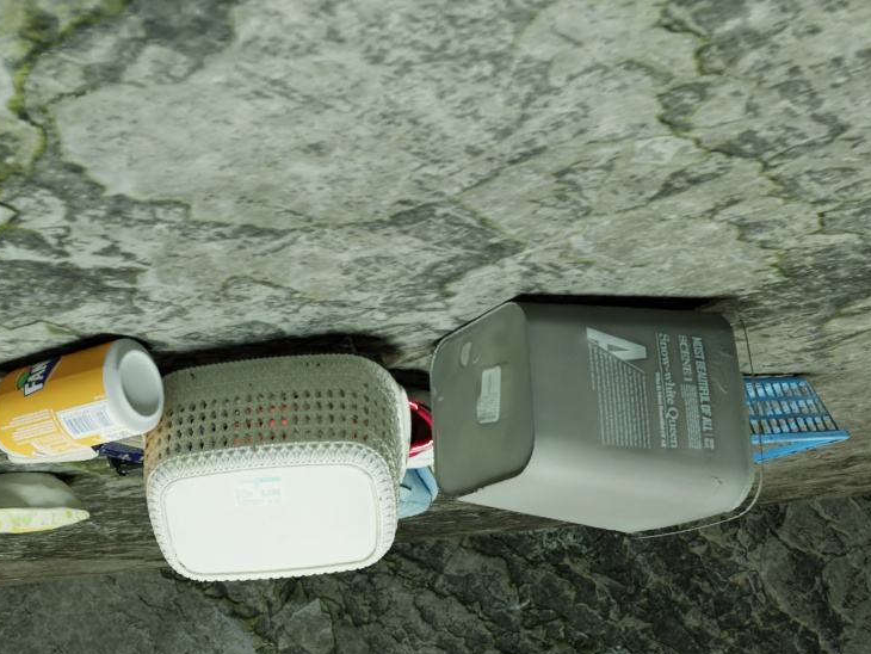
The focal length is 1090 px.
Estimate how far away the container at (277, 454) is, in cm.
96.6
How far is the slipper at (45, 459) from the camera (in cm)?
111.7
